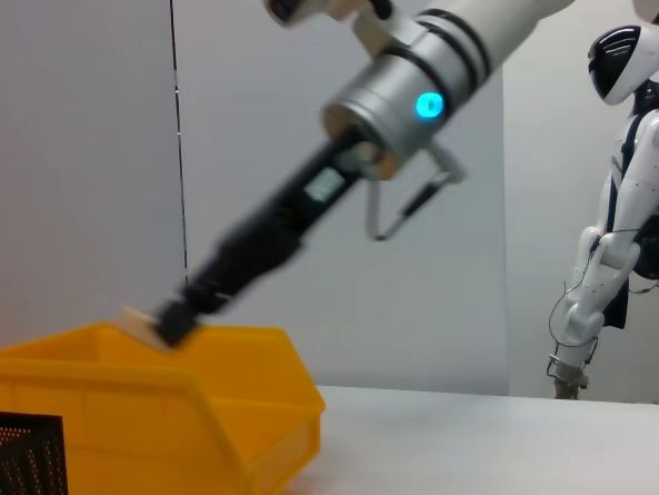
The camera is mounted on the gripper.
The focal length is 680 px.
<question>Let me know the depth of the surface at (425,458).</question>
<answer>0.578 meters</answer>
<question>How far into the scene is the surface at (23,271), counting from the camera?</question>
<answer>0.592 meters</answer>
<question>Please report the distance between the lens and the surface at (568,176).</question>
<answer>2.419 meters</answer>
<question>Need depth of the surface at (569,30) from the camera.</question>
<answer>2.396 meters</answer>
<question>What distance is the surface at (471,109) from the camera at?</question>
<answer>0.776 meters</answer>
